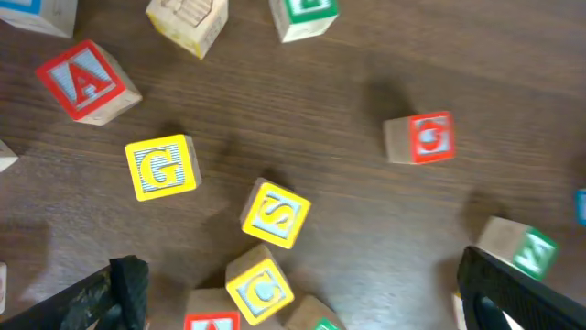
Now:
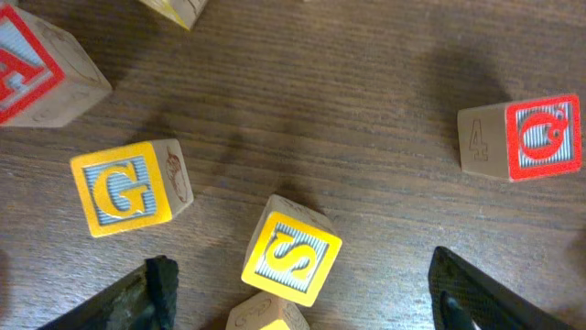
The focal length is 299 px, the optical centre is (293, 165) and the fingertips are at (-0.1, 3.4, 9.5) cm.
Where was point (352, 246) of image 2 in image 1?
[315, 215]
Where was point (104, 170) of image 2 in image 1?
[149, 153]
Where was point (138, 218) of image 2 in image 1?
[172, 187]
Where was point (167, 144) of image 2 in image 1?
[188, 138]
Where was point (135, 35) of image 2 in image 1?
[162, 61]
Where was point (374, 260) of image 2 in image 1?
[330, 226]
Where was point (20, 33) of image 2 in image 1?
[95, 58]
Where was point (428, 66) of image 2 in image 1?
[364, 91]
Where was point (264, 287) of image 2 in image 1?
[257, 235]
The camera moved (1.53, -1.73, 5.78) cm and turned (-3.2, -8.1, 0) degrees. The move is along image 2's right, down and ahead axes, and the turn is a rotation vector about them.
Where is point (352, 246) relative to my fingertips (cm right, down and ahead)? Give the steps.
Same point in image 1: (315, 215)
Lens distortion: small
With the camera's turn undone = (315, 215) rotated by (3.2, 8.1, 0) degrees = (358, 199)
Disparity in y = 199 − 246 = -47 px
Pixels from centre = 199 − 165 = 34 px
Depth = (focal length × move down − pixels from centre × move ahead) ÷ disparity = (299 × (-1.73) − 34 × 5.78) ÷ (-47) = (-517.27 − 196.52) ÷ (-47) = -713.79 ÷ (-47) = 15.2 cm
Right of the camera = (x − centre x) × depth ÷ focal length = (352 − 293) × 15.2 ÷ 299 = 3.0 cm
Down from the camera = (y − centre y) × depth ÷ focal length = (246 − 165) × 15.2 ÷ 299 = 4.1 cm
From the fingertips = (right, down, depth) − fingertips = (3.0, 4.1, 15.2) − (-0.1, 3.4, 9.5) = (3.1, 0.7, 5.7) cm
Between the fingers? no
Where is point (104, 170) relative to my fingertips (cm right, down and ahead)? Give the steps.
Same point in image 1: (149, 153)
Lens distortion: small
With the camera's turn undone = (149, 153) rotated by (3.2, 8.1, 0) degrees = (198, 137)
Disparity in x = 198 − 104 = 94 px
Pixels from centre = 198 − 293 = -95 px
Depth = (focal length × move right − pixels from centre × move ahead) ÷ disparity = (299 × 1.53 − (-95) × 5.78) ÷ 94 = (457.47 − (-549.1)) ÷ 94 = 1006.57 ÷ 94 = 10.7 cm
Right of the camera = (x − centre x) × depth ÷ focal length = (104 − 293) × 10.7 ÷ 299 = -6.8 cm
Down from the camera = (y − centre y) × depth ÷ focal length = (170 − 165) × 10.7 ÷ 299 = 0.2 cm
From the fingertips = (right, down, depth) − fingertips = (-6.8, 0.2, 10.7) − (-0.1, 3.4, 9.5) = (-6.7, -3.2, 1.2) cm
Between the fingers? no
